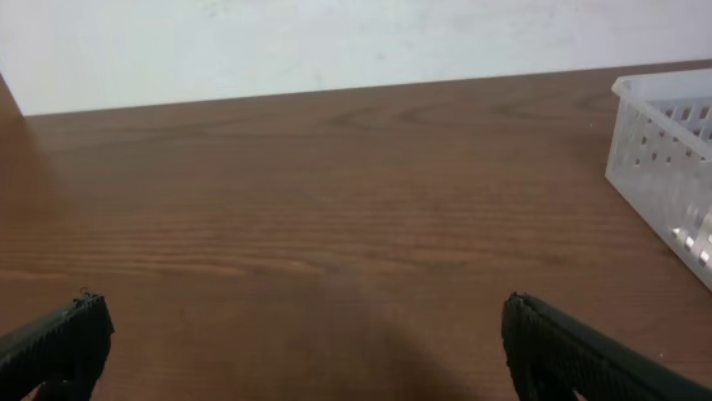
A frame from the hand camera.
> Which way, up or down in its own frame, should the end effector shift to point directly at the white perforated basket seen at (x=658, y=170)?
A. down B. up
A. down
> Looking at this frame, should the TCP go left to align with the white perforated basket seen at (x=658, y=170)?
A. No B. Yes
A. No
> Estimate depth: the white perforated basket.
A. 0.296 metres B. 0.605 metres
A. 0.296 metres
